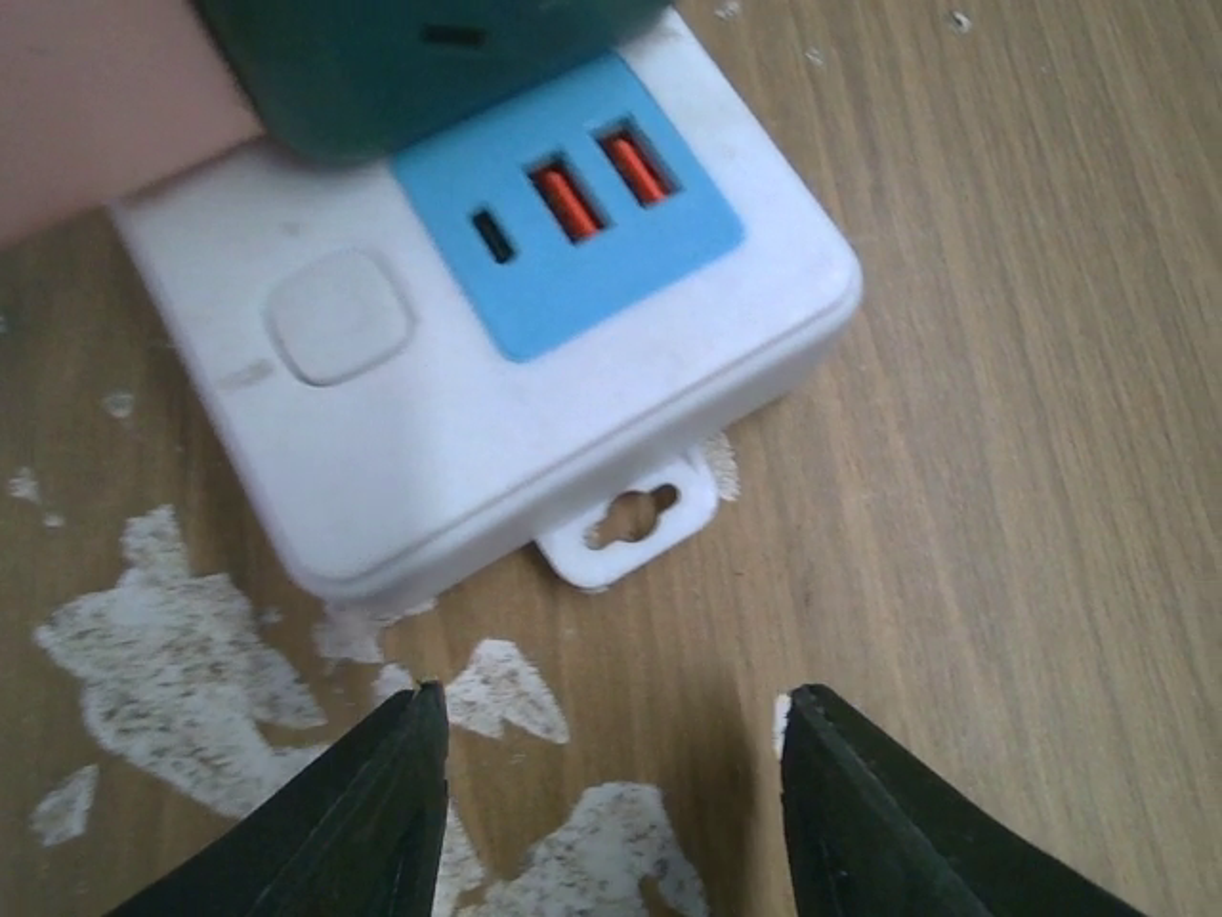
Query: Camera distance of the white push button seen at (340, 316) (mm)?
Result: 87 millimetres.
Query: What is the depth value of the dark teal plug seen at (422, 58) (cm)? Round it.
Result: 8 centimetres.
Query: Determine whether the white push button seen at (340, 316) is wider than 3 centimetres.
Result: No.
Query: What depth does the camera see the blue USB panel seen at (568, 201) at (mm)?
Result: 93 millimetres.
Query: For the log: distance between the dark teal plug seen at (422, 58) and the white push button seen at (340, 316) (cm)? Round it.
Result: 3 centimetres.
